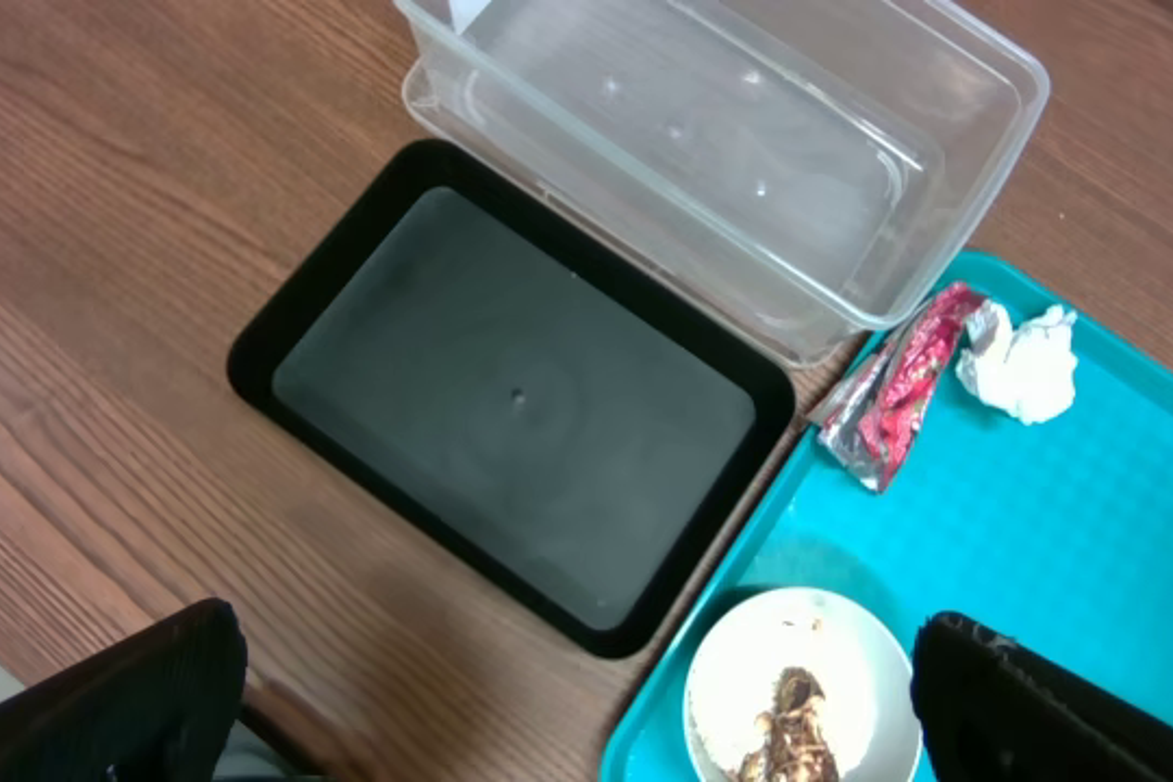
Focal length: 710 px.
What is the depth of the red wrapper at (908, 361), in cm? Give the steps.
True size ~ 12.9 cm
Opposite edges: (842, 462), (961, 283)
Size in the image = sqrt((961 - 842)**2 + (462 - 283)**2) = 215 px
Distance from the camera = focal length * true size / size in the image = 710 * 12.9 / 215 = 42.6 cm
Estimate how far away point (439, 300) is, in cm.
42.4
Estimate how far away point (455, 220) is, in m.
0.435
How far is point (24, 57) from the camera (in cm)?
44.0
